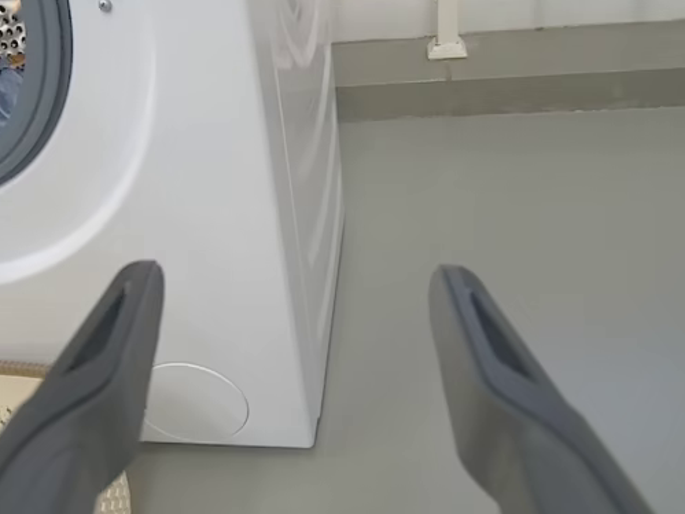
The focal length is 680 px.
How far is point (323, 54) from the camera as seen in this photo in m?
0.74

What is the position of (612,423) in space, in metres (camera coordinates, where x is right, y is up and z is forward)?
(0.246, -0.151, 0.668)

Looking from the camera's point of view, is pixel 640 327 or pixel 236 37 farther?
pixel 640 327

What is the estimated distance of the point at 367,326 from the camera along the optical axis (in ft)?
2.60

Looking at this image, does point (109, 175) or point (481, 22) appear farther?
point (481, 22)

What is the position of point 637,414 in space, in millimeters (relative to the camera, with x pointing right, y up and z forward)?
(271, -143, 674)

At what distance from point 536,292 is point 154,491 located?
47.0 centimetres

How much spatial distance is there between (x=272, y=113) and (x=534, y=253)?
512 mm

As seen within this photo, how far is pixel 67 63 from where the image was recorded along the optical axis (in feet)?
1.48

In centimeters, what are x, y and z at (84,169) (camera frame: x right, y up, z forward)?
(-19.8, 6.6, 49.9)

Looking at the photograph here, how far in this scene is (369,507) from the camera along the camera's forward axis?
619 millimetres

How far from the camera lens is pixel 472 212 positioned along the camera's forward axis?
957mm

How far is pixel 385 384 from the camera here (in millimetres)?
725

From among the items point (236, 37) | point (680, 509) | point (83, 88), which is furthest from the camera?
point (680, 509)

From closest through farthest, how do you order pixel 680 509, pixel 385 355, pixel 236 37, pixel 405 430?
pixel 236 37 → pixel 680 509 → pixel 405 430 → pixel 385 355

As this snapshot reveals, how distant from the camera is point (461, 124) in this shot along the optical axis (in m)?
1.17

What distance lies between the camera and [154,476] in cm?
65.8

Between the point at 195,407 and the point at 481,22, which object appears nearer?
the point at 195,407

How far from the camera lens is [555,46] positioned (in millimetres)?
1238

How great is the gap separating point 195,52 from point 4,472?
38.5cm

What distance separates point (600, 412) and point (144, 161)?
484mm

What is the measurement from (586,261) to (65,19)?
2.181ft

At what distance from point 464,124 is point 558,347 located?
532 mm
